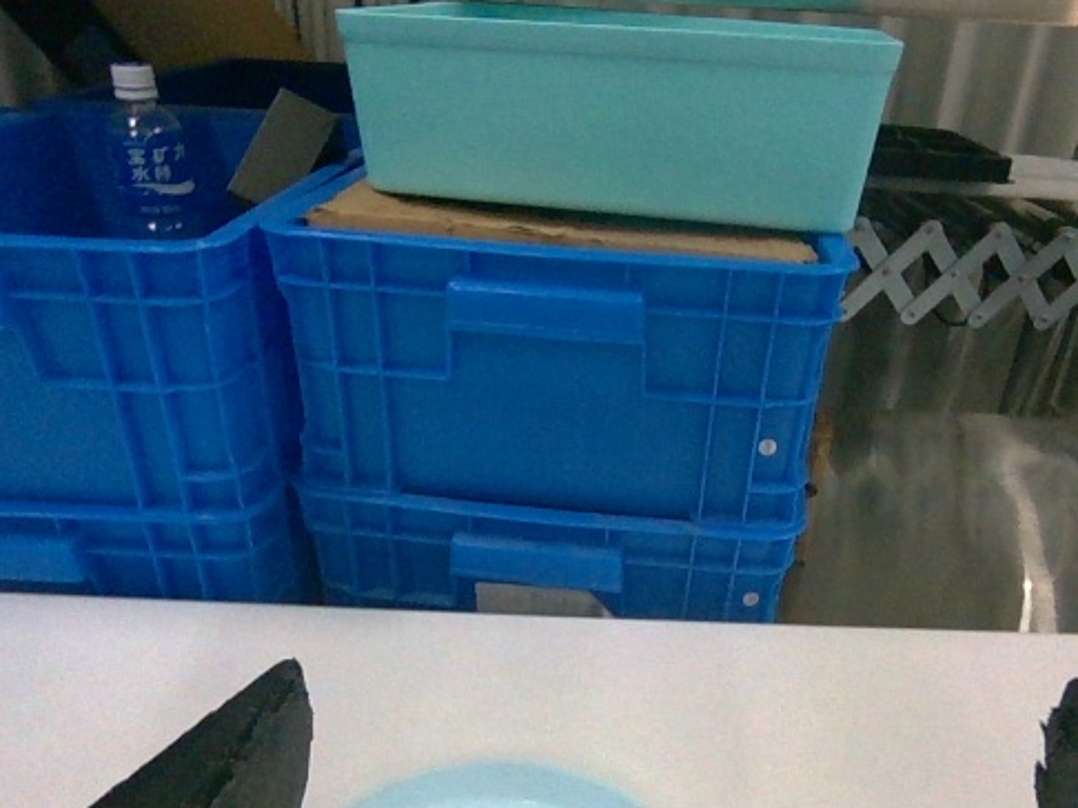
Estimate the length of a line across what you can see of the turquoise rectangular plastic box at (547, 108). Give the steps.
Actual size ≈ 29.6 cm
Edges: (356, 95), (874, 132)
Apparent size = √((874 - 356)² + (132 - 95)²) = 519 px
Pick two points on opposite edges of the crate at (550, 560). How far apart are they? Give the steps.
Actual size ≈ 29.3 cm
Edges: (316, 544), (783, 576)
Apparent size = √((783 - 316)² + (576 - 544)²) = 468 px
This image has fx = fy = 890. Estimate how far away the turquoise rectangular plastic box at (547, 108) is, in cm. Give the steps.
Depth = focal length × actual size / apparent size = 890 × 29.6 / 519 = 50.8 cm
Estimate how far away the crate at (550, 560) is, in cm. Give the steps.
Depth = focal length × actual size / apparent size = 890 × 29.3 / 468 = 55.7 cm
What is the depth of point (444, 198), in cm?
55.4
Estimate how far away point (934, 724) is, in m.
0.465
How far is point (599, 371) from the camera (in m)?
0.491
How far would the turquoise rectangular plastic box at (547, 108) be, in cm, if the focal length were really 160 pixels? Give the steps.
Depth = focal length × actual size / apparent size = 160 × 29.6 / 519 = 9.1 cm
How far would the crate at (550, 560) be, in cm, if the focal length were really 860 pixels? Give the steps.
Depth = focal length × actual size / apparent size = 860 × 29.3 / 468 = 53.8 cm
